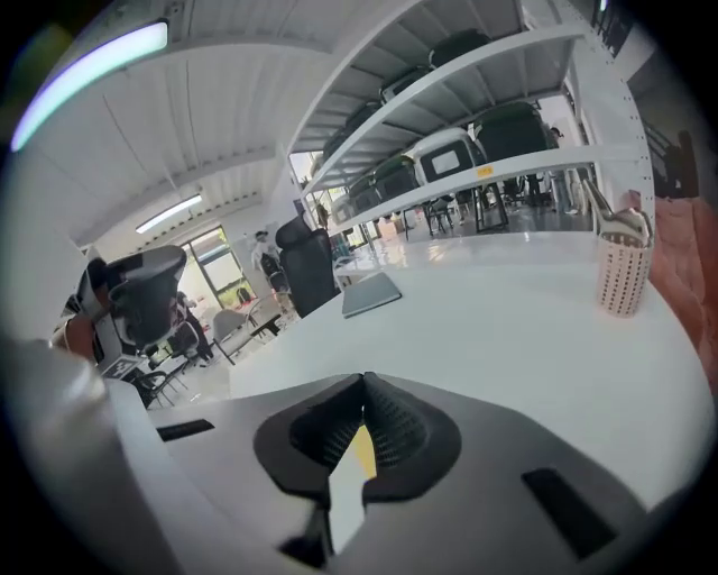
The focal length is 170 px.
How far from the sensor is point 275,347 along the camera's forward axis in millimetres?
421

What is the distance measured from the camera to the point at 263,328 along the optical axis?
3.459 ft

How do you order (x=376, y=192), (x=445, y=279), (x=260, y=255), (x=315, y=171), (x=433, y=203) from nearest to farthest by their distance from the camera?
(x=445, y=279)
(x=376, y=192)
(x=315, y=171)
(x=260, y=255)
(x=433, y=203)

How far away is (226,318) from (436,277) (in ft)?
7.693

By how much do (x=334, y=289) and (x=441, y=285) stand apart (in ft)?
2.331

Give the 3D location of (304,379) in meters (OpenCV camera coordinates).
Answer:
(-0.102, 0.160, 0.282)

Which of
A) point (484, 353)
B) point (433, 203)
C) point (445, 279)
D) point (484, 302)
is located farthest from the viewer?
point (433, 203)

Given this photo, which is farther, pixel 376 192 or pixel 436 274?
pixel 376 192

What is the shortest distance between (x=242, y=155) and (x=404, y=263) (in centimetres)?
328.1

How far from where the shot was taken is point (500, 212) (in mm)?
2343

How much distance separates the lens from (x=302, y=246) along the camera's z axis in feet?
3.382

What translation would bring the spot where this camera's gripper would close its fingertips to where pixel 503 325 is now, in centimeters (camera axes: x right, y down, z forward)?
(22.6, -0.1, 10.9)

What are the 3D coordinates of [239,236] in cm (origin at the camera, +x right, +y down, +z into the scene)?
(-325.4, -146.9, 389.9)

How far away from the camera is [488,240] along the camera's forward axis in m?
0.987

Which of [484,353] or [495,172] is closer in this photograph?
[484,353]

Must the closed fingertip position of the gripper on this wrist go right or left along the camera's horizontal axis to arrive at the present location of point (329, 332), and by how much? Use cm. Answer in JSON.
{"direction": "left", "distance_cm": 6.9}

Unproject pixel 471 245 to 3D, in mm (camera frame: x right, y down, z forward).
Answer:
(753, -311, 1021)

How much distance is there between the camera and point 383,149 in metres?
1.085

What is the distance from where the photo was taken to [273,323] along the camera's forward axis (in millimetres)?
1159

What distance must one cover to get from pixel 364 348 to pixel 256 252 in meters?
3.455

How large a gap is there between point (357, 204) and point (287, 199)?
14.349 feet

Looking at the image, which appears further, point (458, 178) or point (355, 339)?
point (458, 178)

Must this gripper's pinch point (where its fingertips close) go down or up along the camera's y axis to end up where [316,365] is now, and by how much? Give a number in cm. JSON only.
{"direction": "down", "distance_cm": 8.9}

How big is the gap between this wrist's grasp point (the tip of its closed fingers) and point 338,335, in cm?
27.7

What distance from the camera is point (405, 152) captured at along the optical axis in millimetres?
1158

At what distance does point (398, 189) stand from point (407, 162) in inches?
6.50

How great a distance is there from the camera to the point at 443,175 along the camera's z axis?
2.262 ft
